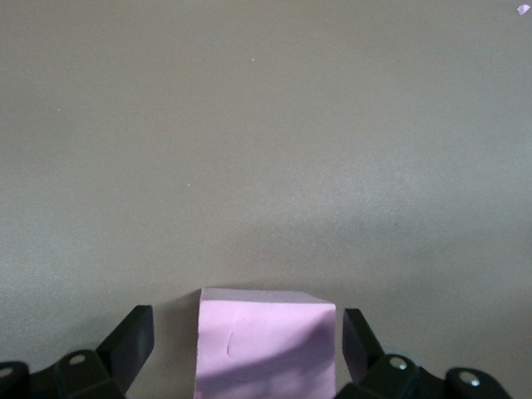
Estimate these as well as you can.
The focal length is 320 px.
Query: Tell me the sideways offset of the pink matte foam cube relative to the end effector. (Unit: centimetres) Reply in plain English.
Result: Measured left/right from the fingertips, the pink matte foam cube sits 1.0 cm to the right.
